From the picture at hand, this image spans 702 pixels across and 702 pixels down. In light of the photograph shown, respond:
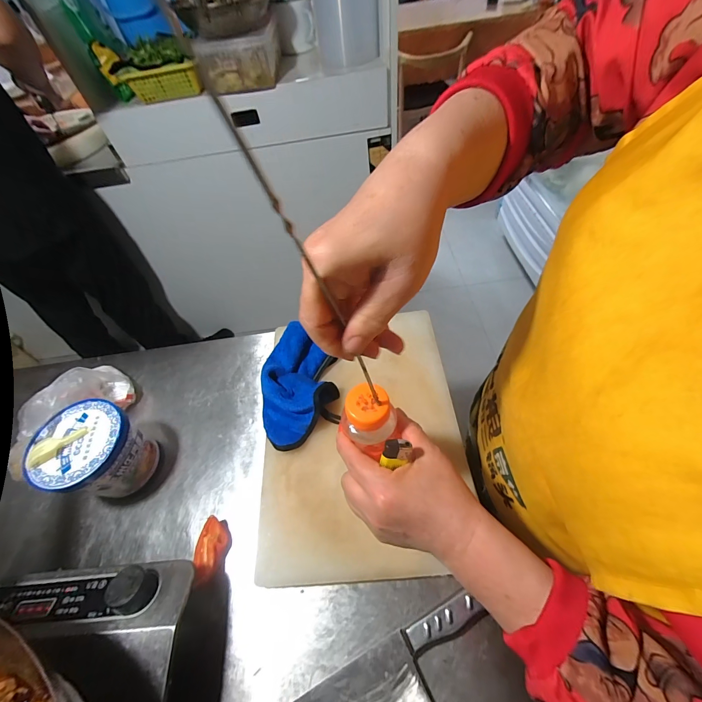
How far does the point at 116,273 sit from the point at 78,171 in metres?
0.31

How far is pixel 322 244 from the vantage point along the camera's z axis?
0.571ft

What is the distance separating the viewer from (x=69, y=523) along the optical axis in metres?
0.47

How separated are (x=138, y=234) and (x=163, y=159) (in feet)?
1.02

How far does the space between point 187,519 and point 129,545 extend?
0.259 ft

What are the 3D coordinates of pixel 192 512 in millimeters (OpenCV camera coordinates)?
(-220, 223, 453)

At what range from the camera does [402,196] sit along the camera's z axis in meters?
0.17

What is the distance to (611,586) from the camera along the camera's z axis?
158 millimetres

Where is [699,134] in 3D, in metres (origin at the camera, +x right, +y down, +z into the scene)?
(0.161, -0.100, 0.151)

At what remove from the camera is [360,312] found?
195mm

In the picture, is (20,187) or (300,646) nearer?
(300,646)

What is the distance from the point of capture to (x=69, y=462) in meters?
0.40

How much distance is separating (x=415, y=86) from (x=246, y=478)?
8.496 feet

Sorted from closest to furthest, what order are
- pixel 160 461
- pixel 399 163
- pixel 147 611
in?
pixel 399 163 < pixel 147 611 < pixel 160 461

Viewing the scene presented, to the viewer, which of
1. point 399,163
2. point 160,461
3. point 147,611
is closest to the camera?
point 399,163

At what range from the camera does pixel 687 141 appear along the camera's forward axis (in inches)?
6.08

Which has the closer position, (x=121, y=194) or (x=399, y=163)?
(x=399, y=163)

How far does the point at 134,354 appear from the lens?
2.068 ft

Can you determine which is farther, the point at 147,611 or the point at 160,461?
the point at 160,461

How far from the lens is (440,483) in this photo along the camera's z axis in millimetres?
261

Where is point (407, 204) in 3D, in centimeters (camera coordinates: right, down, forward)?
(3.0, -7.7, 17.2)

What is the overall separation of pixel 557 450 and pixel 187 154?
123.0 cm

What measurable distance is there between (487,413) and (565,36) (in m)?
0.32
